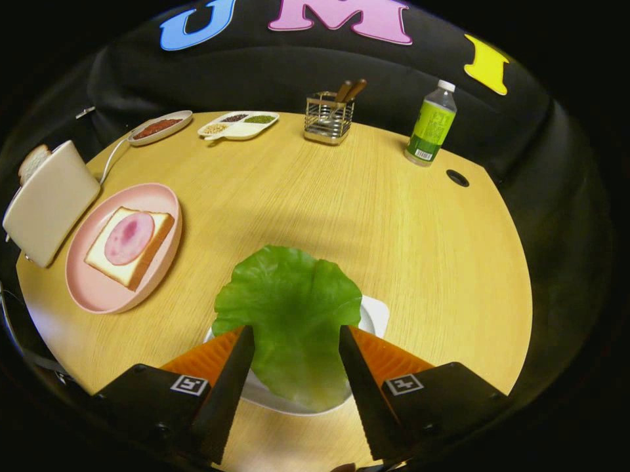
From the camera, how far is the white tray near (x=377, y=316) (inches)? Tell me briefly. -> The depth is 7.2 inches.
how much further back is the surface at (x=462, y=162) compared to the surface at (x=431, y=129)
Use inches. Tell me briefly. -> Something like 4.8 inches.
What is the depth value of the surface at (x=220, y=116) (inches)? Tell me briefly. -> It's roughly 18.7 inches from the lens.
